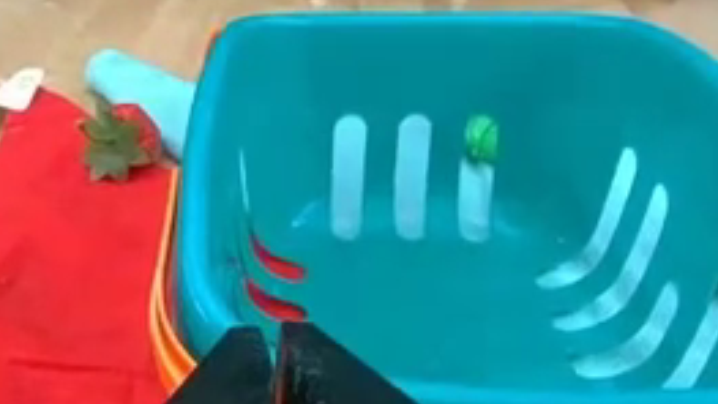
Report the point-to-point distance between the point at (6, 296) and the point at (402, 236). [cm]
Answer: 16.3
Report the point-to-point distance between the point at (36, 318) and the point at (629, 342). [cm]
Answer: 20.8
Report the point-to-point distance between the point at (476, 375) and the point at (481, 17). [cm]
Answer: 13.9
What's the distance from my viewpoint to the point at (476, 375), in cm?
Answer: 30.9
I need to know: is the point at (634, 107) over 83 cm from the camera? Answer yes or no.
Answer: No.
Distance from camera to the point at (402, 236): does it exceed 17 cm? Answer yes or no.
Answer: Yes.
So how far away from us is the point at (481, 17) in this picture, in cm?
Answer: 35.9
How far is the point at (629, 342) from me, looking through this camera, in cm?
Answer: 31.9
